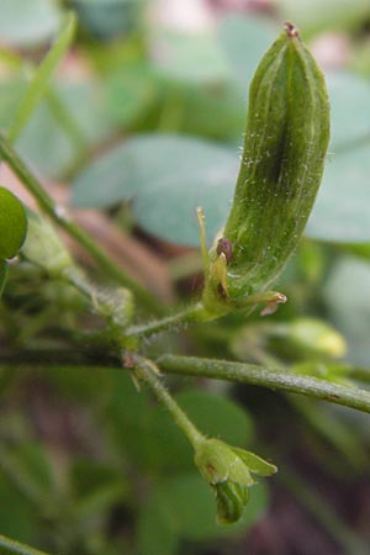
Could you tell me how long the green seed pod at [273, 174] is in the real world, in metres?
0.011 metres
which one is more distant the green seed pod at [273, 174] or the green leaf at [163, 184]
The green leaf
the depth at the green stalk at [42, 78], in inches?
2.5 inches
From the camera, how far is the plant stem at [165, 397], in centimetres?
5.1 centimetres
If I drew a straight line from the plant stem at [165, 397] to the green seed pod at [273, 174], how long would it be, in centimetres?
1.0 centimetres
